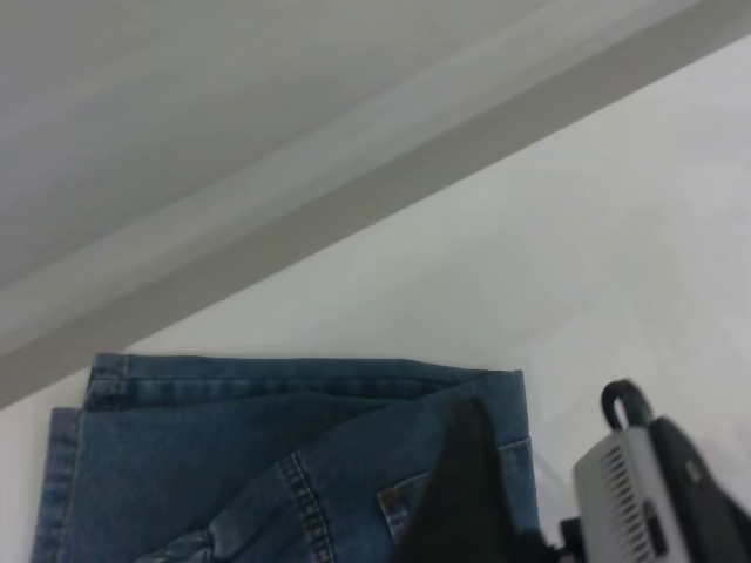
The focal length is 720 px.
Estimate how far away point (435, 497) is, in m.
0.093
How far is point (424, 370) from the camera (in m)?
0.454
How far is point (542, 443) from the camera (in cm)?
44.5
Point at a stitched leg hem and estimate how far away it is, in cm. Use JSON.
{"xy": [295, 378], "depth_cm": 45.1}
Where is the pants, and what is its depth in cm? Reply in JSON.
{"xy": [259, 470], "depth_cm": 43.5}
